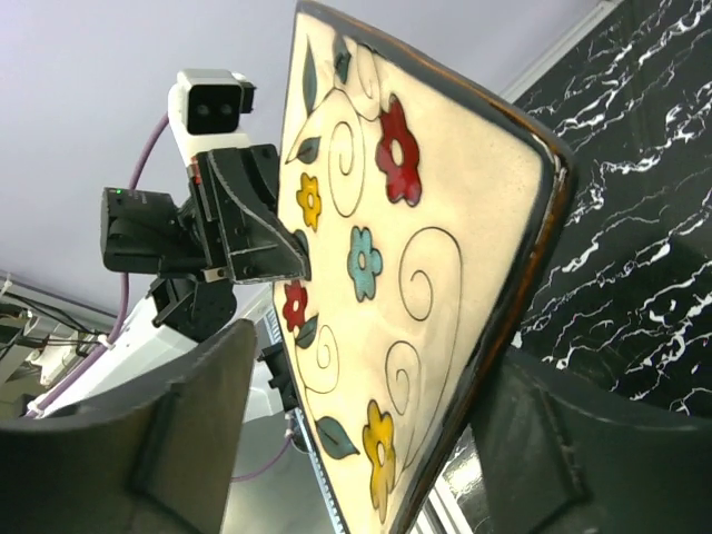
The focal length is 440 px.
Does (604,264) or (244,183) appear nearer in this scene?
(244,183)

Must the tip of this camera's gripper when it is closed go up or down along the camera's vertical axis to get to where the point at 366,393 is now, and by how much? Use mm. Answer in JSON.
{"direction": "down", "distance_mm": 36}

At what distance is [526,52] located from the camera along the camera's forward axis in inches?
29.95

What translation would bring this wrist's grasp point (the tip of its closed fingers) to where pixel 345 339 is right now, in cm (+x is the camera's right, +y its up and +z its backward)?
(-0.6, -1.5, -6.9)

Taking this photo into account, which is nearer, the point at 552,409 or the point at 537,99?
the point at 552,409

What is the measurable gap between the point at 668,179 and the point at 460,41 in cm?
38.2

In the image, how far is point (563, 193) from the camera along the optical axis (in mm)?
87

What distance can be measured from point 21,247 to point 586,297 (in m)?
0.810

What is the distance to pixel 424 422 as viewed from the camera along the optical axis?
0.476 ft

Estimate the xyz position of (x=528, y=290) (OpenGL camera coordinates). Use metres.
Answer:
(0.039, -0.004, -0.101)

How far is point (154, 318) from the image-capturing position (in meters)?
0.414

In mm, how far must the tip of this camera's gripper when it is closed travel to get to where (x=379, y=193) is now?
54

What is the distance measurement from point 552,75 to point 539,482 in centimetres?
75.1

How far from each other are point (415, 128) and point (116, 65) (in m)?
0.578

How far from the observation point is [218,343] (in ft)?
0.377

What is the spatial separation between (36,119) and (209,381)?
645mm

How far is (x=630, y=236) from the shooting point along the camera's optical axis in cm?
51.8

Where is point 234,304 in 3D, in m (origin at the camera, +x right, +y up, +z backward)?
(-0.125, -0.032, -0.433)

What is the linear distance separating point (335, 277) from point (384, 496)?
10.4cm

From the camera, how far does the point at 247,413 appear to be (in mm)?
549

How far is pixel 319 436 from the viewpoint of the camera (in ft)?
0.815

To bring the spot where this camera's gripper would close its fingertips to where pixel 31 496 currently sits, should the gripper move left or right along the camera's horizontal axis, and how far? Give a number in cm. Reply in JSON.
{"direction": "left", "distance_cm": 3.8}

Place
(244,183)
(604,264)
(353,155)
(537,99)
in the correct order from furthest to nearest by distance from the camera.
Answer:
(537,99) → (604,264) → (244,183) → (353,155)

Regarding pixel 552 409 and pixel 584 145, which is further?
pixel 584 145

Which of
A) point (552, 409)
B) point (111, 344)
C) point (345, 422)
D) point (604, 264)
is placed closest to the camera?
point (552, 409)

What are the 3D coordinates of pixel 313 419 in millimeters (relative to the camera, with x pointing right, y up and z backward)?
(-28, -88, -257)

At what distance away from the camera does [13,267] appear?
0.679m
